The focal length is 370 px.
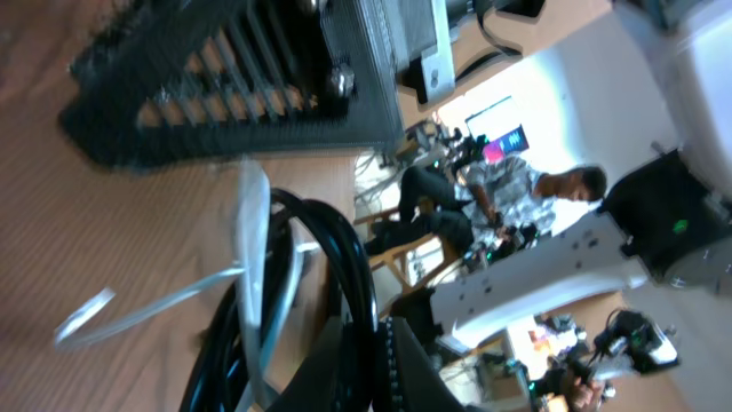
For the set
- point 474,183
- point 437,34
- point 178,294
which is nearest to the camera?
point 437,34

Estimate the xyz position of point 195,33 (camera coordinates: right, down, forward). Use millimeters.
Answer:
(-37, -37, 79)

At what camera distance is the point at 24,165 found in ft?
0.871

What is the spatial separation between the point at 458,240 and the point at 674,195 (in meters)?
1.700

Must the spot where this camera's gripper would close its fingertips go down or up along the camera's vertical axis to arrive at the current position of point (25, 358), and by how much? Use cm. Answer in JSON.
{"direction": "down", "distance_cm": 5.8}

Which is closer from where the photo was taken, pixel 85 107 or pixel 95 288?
pixel 85 107

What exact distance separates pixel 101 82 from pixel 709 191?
373 mm

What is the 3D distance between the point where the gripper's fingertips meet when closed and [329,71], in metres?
0.068

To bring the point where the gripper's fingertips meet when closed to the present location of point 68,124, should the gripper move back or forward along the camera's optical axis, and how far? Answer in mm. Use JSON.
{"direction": "back", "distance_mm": 17}

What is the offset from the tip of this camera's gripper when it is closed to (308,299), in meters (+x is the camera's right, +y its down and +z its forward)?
(-0.080, 0.091, 0.403)

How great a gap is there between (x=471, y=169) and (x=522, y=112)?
88.7 cm

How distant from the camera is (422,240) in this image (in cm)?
201.2

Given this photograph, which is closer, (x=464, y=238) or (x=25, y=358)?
(x=25, y=358)

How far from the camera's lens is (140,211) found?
332mm

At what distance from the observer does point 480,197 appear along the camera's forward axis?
6.843 ft

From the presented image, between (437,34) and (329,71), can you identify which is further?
(437,34)

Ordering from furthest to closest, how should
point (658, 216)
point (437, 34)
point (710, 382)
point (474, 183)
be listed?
point (710, 382) → point (474, 183) → point (658, 216) → point (437, 34)

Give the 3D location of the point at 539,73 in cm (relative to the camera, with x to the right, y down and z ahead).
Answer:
(128.2, -99.6, 277.5)

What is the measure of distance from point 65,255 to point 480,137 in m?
2.331

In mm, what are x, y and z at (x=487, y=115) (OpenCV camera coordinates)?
(903, -692, 2810)

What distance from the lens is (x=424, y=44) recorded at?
0.379 feet

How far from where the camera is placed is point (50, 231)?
26.2cm

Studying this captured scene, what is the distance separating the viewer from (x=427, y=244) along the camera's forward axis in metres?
2.000

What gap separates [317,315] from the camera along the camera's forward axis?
1.642ft

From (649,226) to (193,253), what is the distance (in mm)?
405

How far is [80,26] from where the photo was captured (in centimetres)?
35.9

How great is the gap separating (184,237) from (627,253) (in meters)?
0.400
